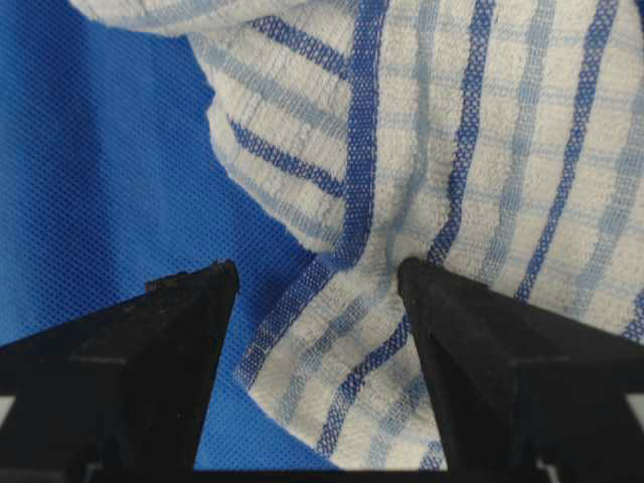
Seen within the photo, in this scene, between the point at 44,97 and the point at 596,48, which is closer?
the point at 596,48

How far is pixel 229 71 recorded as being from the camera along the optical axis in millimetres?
156

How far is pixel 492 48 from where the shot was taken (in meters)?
0.147

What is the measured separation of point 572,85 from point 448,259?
47 millimetres

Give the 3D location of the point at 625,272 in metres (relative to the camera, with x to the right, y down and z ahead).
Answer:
(0.067, 0.005, 0.143)

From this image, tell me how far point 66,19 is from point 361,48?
0.281ft

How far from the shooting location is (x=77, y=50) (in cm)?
17.7

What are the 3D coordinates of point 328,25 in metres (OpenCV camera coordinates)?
(0.002, -0.051, 0.148)

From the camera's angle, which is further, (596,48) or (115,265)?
(115,265)

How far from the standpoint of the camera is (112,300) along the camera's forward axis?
17.9 centimetres

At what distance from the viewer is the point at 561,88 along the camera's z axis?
0.144 meters

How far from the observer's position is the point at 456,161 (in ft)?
0.493

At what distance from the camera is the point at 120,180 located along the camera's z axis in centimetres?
17.8

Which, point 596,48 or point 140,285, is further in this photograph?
point 140,285

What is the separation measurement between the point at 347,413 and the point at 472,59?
0.290 feet

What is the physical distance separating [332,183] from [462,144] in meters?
0.031

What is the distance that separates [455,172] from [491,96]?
0.74 inches

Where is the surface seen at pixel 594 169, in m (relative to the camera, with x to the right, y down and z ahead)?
(0.061, -0.018, 0.143)

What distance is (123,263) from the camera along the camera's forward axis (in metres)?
0.179

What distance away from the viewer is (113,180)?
17.8 centimetres

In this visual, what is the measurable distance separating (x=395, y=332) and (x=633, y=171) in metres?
0.064
